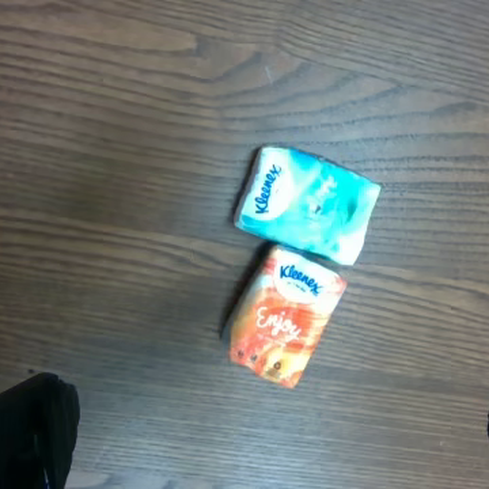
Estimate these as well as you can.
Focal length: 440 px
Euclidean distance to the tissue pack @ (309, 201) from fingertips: 0.173m
